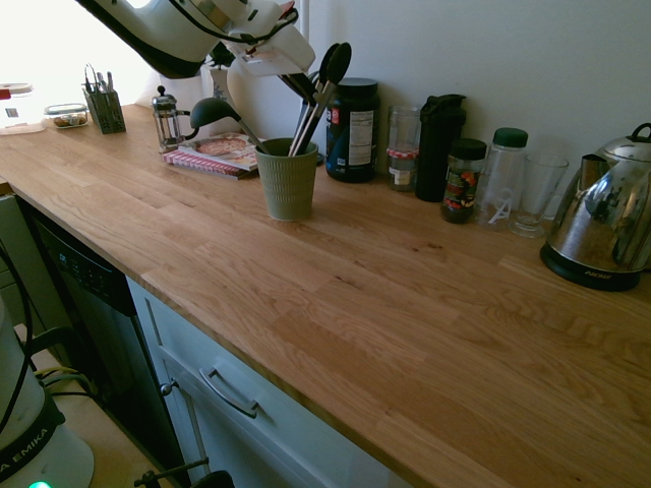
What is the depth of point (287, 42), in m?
0.621
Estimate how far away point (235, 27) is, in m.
0.628
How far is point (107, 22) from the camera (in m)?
0.477
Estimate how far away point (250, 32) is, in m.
0.610
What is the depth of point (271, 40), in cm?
61.6
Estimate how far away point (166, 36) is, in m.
0.531
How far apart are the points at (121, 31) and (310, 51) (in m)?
0.277
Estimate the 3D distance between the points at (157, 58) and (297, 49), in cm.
21.2
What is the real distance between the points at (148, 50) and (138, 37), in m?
0.021
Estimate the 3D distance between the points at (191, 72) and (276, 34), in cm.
14.4
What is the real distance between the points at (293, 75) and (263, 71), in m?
0.065
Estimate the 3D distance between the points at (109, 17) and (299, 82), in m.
0.339
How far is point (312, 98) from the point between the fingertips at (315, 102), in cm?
1.8
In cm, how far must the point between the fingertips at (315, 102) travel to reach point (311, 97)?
2.1
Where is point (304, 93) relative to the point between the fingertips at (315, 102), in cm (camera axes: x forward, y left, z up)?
-3.4, 2.0, 0.5
